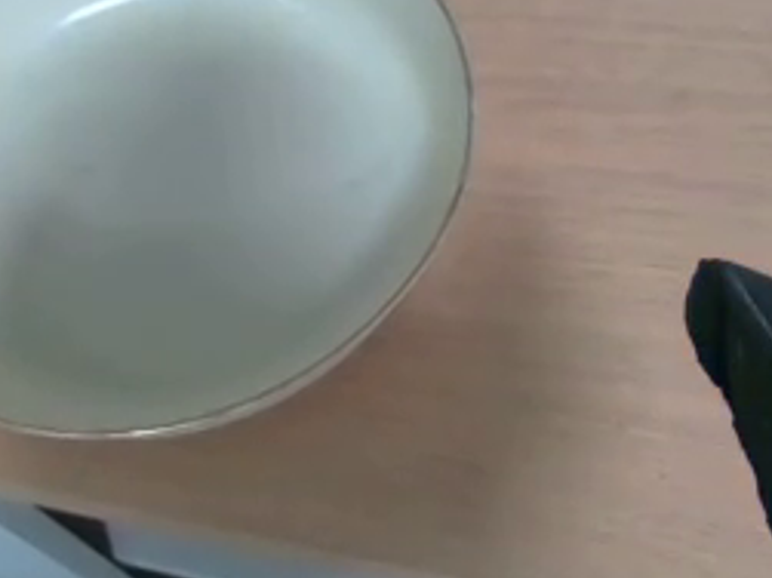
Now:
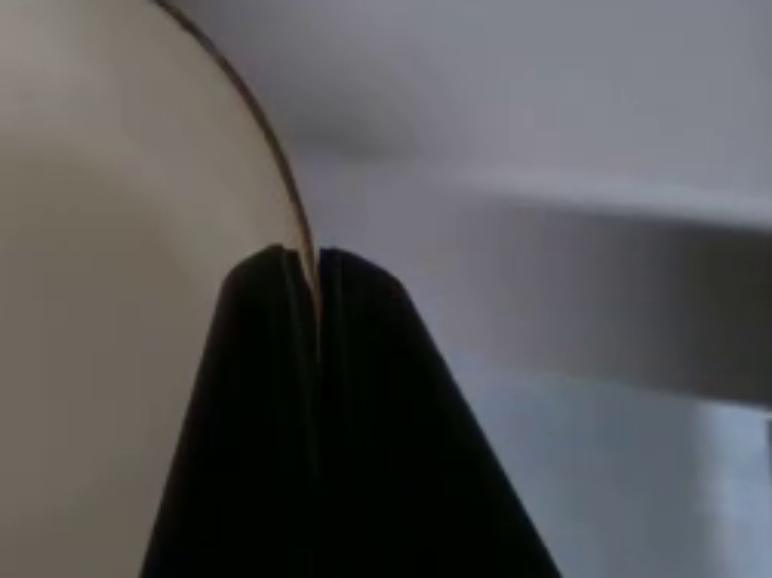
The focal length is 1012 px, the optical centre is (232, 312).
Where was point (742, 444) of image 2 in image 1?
out of view
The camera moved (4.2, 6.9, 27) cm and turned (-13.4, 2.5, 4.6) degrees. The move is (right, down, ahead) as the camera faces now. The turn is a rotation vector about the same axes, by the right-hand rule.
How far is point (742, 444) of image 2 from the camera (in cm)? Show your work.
Match in image 1: out of view, so can't triangulate
Depth: about 61.4 cm
